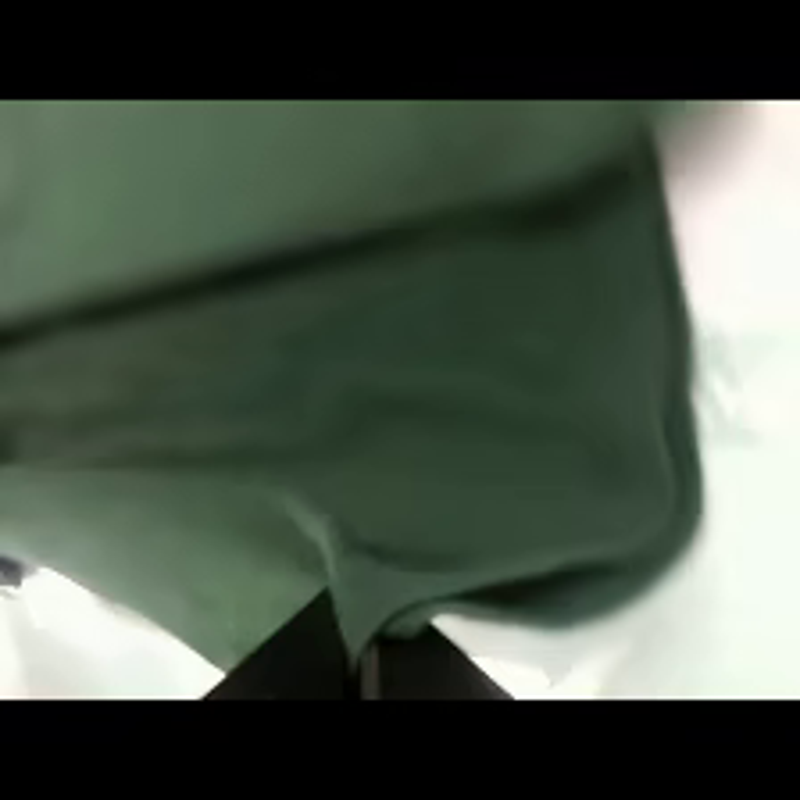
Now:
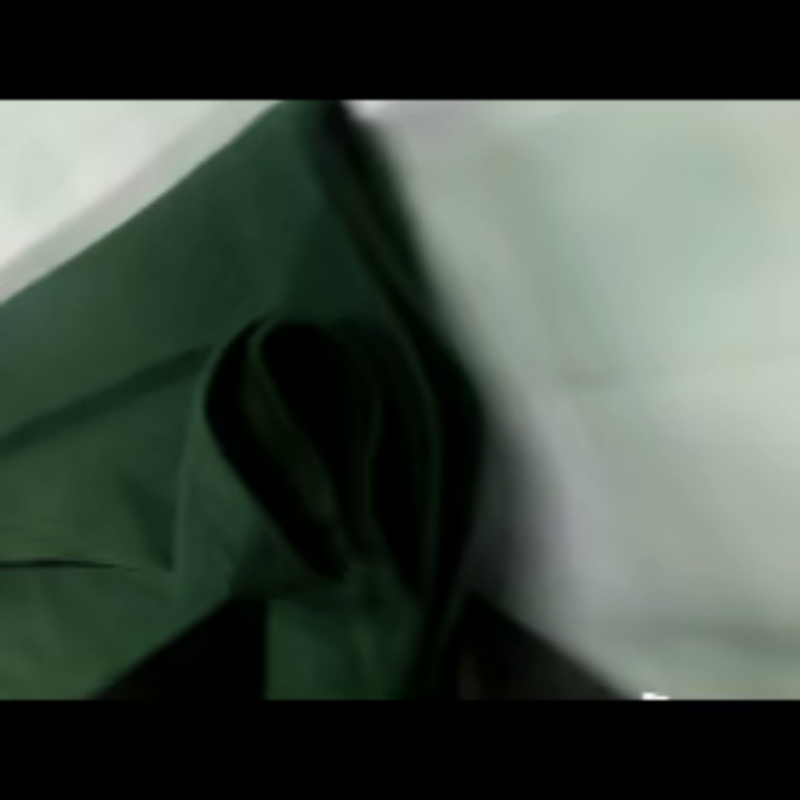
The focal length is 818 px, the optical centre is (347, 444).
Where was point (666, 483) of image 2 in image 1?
out of view
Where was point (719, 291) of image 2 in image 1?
out of view
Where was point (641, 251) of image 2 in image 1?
out of view
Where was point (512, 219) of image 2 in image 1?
out of view
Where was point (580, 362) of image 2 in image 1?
out of view
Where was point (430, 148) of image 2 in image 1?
out of view
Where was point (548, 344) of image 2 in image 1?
out of view
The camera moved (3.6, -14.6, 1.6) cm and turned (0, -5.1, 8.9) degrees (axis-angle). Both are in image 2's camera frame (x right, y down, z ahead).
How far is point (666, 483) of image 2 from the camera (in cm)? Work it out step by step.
Match in image 1: out of view, so can't triangulate
Estimated depth ≈ 14.1 cm
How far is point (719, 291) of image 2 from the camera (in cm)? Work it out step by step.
Match in image 1: out of view, so can't triangulate
Estimated depth ≈ 12.4 cm
